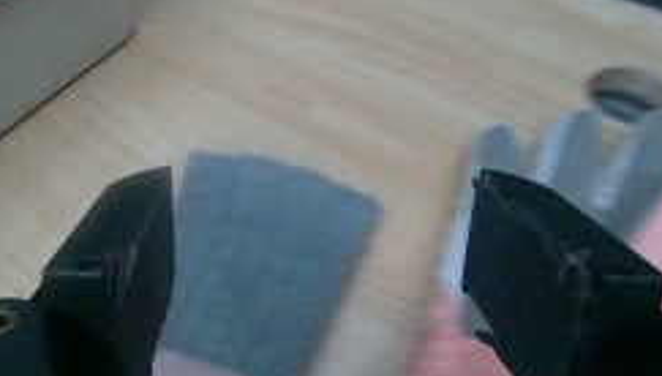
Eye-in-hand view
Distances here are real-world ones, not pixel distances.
What is the distance between the spot at (489, 66) and the spot at (385, 238), measured point to point?
Answer:
They're about 134 millimetres apart.
What is the distance between the spot at (390, 25) and the spot at (77, 123), measured point to point?
Answer:
They're about 190 millimetres apart.
What is the distance between the spot at (6, 148) and the spot at (292, 66), measured point to point?
Answer:
They're about 159 millimetres apart.
i need the depth for the spot at (6, 148)
Answer:
The depth is 283 millimetres.
Is the spot at (77, 123) at a shallower depth than the spot at (390, 25)?
Answer:
Yep.
How far from the camera would you say the spot at (385, 238) is?
Answer:
About 267 millimetres.
depth of the spot at (292, 66)
Answer:
About 333 millimetres from the camera.
Depth ordering question: the spot at (489, 66) in front of the spot at (58, 197) relative to the camera?
Answer:
Nope.
